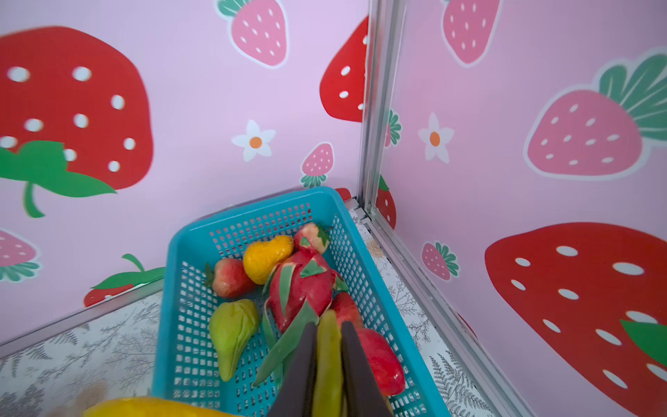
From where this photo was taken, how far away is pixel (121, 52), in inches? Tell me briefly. From where the picture was taken, pixel (121, 52) is about 9.3 inches away.
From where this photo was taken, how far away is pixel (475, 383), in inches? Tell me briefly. From where the picture was taken, pixel (475, 383) is about 12.1 inches away.
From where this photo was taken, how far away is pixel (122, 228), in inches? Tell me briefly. From where the picture was taken, pixel (122, 228) is about 13.7 inches away.
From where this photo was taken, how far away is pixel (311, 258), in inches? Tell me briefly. From where the picture was taken, pixel (311, 258) is about 12.9 inches away.
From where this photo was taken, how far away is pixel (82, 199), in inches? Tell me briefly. From where the picture was taken, pixel (82, 199) is about 11.9 inches away.
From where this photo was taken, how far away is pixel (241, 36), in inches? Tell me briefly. From where the picture was taken, pixel (241, 36) is about 10.7 inches away.
